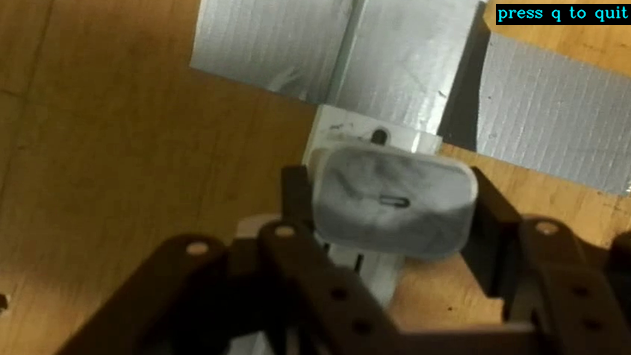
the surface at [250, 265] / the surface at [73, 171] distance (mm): 121
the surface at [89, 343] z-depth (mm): 87
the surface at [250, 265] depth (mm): 121
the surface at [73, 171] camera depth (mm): 209
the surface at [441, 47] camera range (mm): 194
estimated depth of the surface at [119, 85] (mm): 207
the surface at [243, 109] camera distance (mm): 214
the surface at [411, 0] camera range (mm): 190
